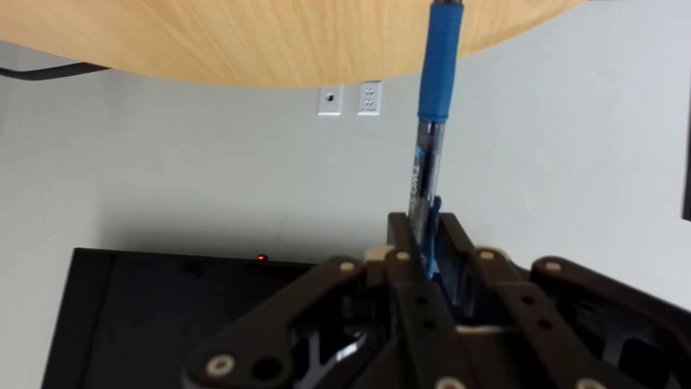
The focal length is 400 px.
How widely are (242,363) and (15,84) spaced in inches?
76.27

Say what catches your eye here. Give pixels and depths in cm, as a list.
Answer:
- pen (429, 135): 14.1 cm

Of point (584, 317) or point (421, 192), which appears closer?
point (584, 317)

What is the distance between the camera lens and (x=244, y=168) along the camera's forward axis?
137.2 cm

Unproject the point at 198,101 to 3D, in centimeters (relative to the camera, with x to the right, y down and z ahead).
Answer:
(-54.3, -34.3, 143.8)

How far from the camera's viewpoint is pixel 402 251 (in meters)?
0.130

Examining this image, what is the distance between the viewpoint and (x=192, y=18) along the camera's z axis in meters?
0.473

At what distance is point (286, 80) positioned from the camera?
2.050 ft

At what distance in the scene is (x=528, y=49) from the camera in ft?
4.158

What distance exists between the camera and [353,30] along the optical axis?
1.524 ft

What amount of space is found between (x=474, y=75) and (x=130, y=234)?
1271mm

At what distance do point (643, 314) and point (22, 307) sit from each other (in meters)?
1.743

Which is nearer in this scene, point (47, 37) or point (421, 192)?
point (421, 192)

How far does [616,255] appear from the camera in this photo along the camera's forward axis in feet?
3.740

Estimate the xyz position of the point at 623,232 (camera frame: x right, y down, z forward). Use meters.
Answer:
(0.795, 0.107, 1.146)

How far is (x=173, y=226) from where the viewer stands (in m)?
1.356

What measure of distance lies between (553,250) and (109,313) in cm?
132.7

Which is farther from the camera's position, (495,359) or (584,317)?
(584,317)
